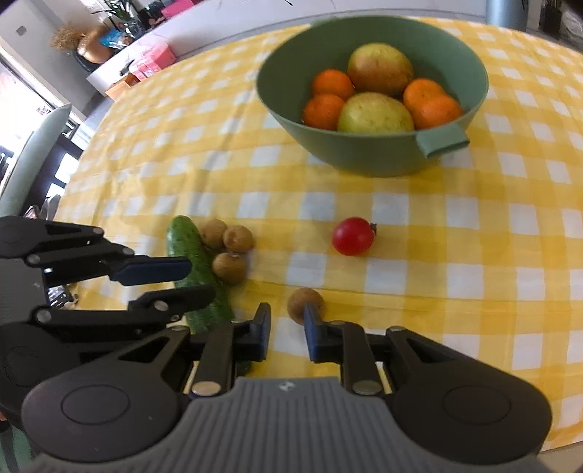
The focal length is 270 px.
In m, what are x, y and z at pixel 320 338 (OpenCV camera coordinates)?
(0.013, 0.035, 0.100)

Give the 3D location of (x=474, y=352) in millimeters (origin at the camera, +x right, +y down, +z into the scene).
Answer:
(135, 77, 152)

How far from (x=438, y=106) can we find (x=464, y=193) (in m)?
0.08

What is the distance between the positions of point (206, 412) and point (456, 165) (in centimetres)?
25.4

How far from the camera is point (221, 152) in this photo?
0.30 m

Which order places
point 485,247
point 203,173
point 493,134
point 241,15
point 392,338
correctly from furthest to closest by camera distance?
point 241,15 > point 203,173 > point 493,134 > point 485,247 > point 392,338

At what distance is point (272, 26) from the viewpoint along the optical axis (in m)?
1.24

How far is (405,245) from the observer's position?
0.649 feet

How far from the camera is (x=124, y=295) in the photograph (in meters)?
0.27

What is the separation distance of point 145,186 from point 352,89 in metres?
0.29

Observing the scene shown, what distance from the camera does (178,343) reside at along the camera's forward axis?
3.11 inches

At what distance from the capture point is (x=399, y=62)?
20.4cm

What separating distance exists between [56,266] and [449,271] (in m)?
0.26

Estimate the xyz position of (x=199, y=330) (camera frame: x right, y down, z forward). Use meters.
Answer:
(-0.066, 0.064, 0.192)

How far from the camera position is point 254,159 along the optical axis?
11.01 inches

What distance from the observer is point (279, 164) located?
26.7cm

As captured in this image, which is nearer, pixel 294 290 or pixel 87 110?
pixel 294 290

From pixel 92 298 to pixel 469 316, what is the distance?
0.42 m

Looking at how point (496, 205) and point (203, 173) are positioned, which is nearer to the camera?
point (496, 205)

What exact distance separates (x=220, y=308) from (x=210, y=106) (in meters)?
0.30

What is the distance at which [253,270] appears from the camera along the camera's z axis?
9.19 inches

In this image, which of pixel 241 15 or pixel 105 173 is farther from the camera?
pixel 241 15

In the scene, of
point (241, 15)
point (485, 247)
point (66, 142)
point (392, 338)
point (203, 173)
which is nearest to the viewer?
point (392, 338)
